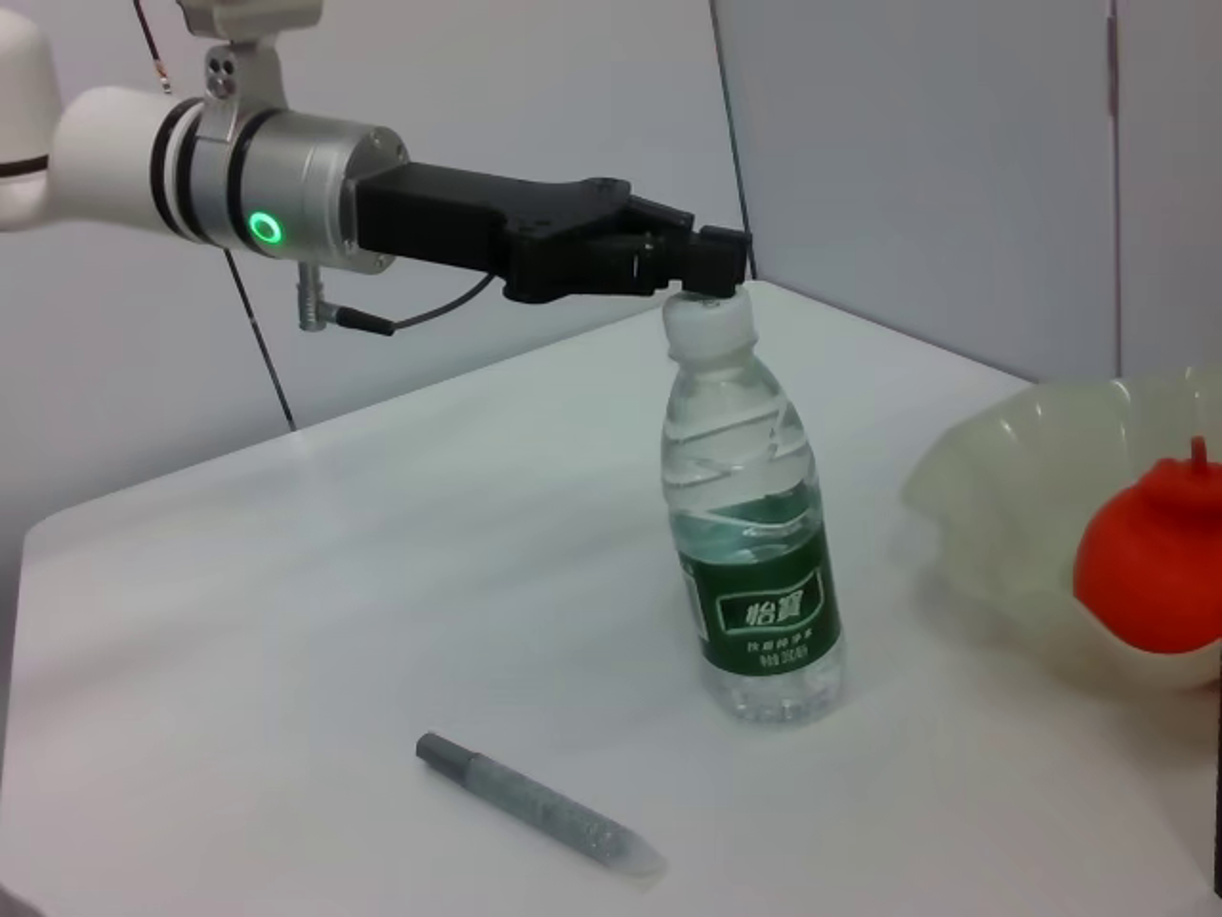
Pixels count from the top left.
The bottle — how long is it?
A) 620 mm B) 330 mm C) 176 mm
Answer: C
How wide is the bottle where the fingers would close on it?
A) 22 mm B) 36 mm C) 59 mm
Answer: C
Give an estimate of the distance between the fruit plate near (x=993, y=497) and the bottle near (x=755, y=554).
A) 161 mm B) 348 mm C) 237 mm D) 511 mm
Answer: A
